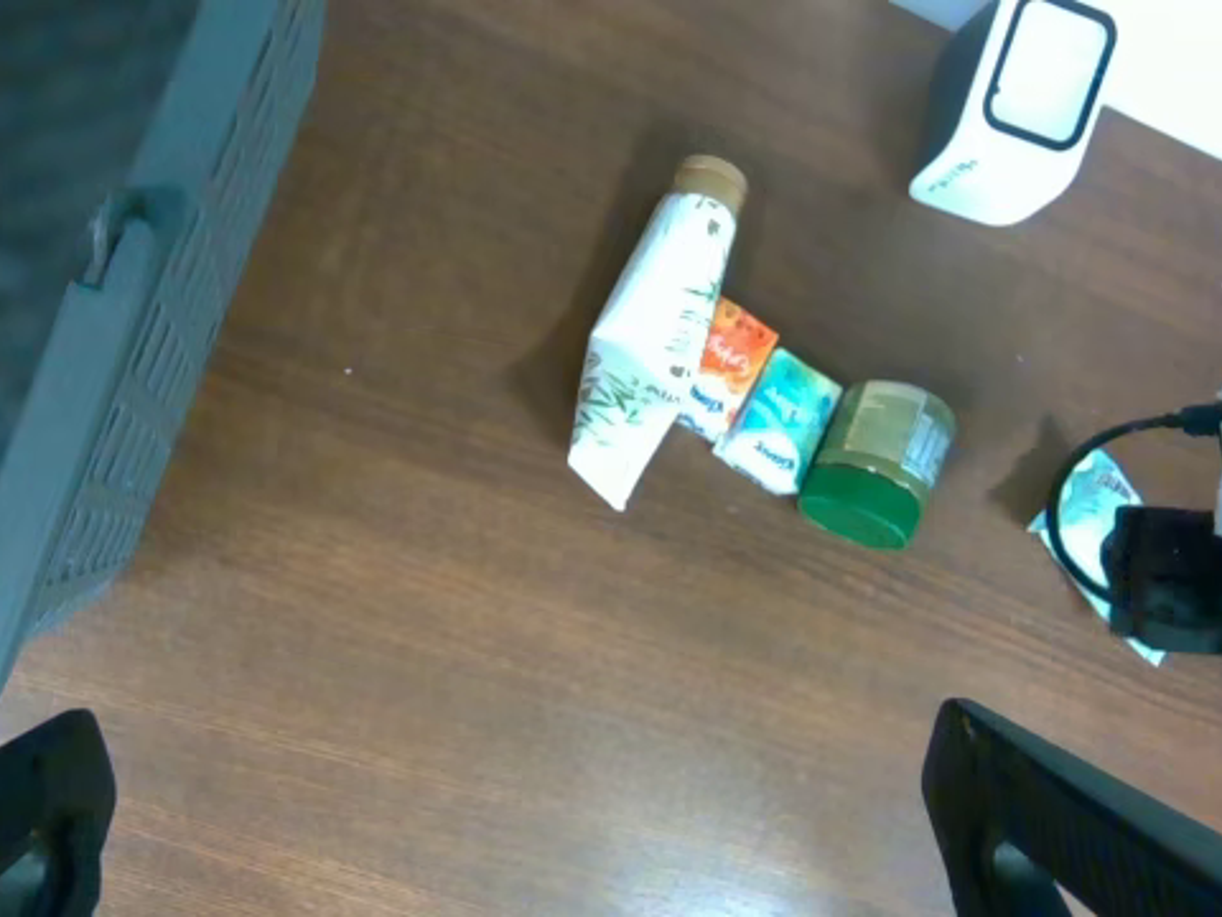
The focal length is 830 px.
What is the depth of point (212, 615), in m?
0.44
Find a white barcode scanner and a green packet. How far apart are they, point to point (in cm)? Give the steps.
White barcode scanner: at (1017, 100), depth ≈ 51.0 cm
Green packet: at (1095, 495), depth ≈ 54.6 cm
Difference in the image plane ≈ 25.8 cm
Depth difference = 54.6 − 51.0 = 3.6 cm
Straight-line distance = √(difference in the image plane² + depth difference²) = √(25.8² + 3.6²) = 26.0 cm
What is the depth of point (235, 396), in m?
0.46
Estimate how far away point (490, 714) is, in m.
0.46
